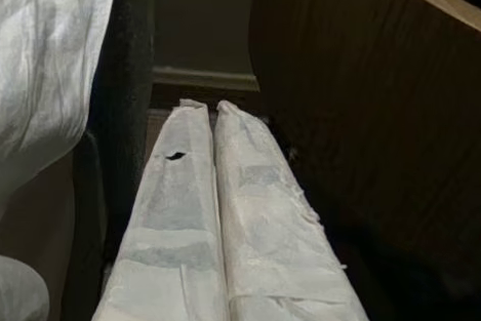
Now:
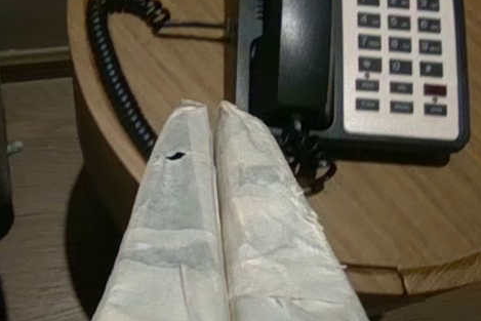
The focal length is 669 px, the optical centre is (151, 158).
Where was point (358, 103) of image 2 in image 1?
out of view
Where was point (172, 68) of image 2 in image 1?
out of view
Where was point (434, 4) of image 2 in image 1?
out of view
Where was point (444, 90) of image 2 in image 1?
out of view
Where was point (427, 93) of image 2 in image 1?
out of view
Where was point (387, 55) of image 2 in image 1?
out of view
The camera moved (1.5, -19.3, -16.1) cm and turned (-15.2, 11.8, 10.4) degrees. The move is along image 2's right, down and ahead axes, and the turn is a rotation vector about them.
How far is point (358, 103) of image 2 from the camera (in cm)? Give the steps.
In image 1: out of view, so can't triangulate
Depth ≈ 42.9 cm
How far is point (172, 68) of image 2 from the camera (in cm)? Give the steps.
In image 1: out of view, so can't triangulate
Depth ≈ 46.7 cm
